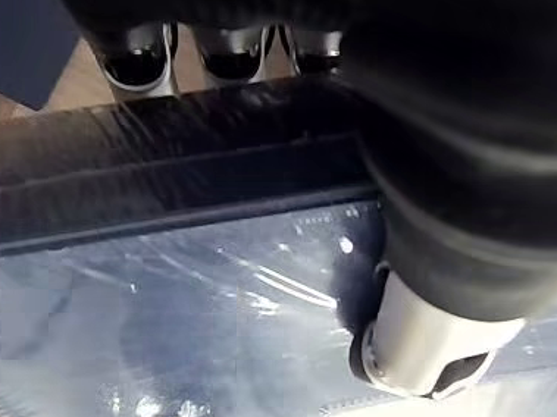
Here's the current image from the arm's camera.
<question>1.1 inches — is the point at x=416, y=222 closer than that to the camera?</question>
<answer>no</answer>
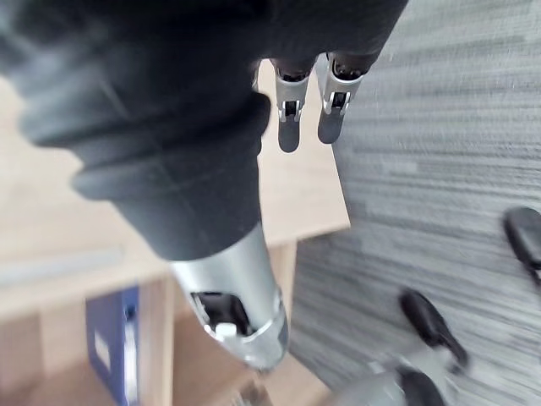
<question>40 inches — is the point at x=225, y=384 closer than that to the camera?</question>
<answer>yes</answer>
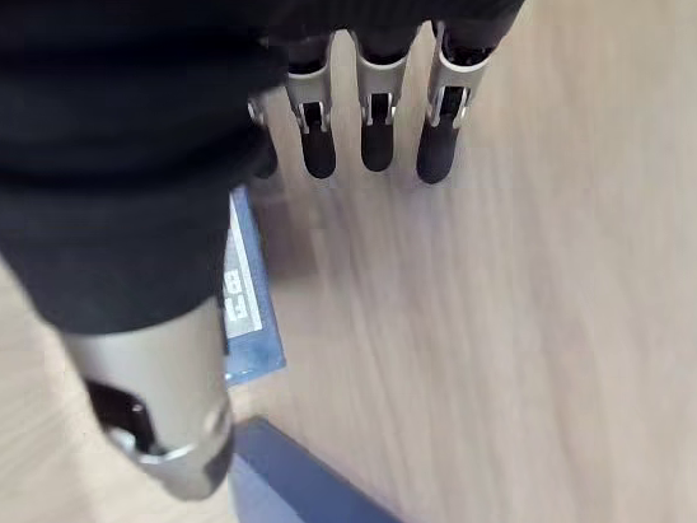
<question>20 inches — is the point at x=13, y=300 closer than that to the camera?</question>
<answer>yes</answer>
